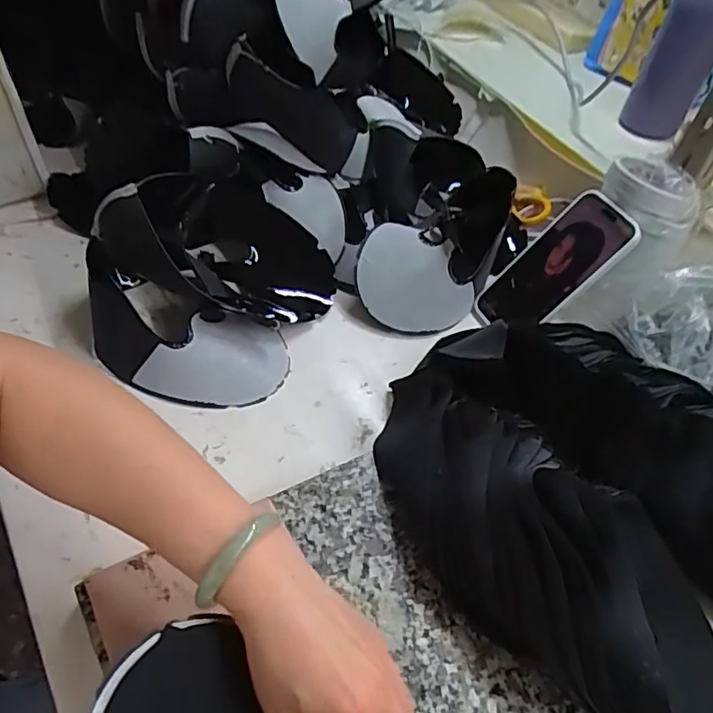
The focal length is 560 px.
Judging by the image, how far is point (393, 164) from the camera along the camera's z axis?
691mm

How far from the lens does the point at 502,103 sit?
0.877 m

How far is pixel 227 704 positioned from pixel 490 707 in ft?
0.580

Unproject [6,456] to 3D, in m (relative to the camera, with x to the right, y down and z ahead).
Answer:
(-0.195, 0.056, 0.301)

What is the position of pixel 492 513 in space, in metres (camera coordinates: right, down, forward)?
(0.092, 0.109, 0.376)

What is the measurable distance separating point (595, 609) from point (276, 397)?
0.332 metres

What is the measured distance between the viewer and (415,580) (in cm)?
40.9

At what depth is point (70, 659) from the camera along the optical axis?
374mm

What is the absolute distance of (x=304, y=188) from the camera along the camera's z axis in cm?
65.7

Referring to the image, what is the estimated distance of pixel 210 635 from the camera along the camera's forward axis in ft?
0.988

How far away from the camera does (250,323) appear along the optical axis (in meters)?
0.586

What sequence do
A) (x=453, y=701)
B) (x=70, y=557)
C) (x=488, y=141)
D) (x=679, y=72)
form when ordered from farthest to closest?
(x=488, y=141)
(x=679, y=72)
(x=70, y=557)
(x=453, y=701)

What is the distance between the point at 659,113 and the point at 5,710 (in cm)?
99.9

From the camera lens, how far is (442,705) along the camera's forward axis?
13.74 inches

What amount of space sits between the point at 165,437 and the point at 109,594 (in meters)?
0.147

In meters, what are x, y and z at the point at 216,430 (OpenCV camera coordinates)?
(-0.131, 0.071, 0.513)

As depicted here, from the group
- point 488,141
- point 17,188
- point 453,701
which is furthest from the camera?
point 488,141

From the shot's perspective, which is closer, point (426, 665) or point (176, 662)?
point (176, 662)

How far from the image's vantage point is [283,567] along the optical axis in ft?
0.979

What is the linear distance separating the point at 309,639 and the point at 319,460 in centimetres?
23.1

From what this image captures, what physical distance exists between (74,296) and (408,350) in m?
0.359

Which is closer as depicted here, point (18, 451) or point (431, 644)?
point (18, 451)
